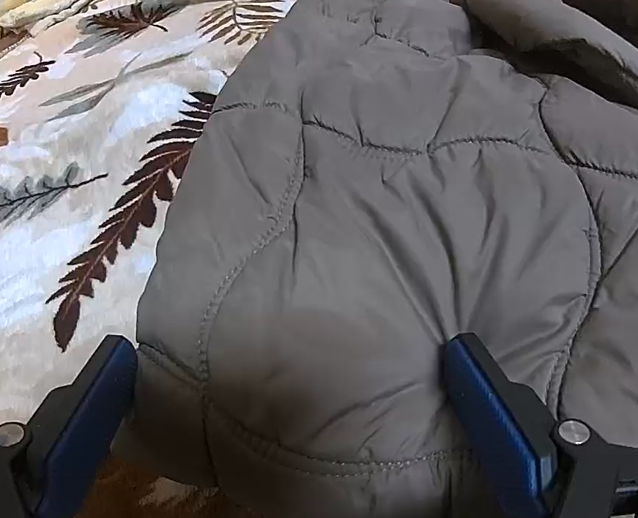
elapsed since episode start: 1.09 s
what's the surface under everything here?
soft fabric with a leaf print
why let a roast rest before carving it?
Resting helps the meat hold on to its juices when it's cut.
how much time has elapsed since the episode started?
1.09 s have elapsed.
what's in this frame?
A grey quilted padded item lies on a leaf-patterned fabric, with two blue-and-black gripper fingers at the bottom of the view.
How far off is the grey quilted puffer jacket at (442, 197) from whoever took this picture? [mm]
122
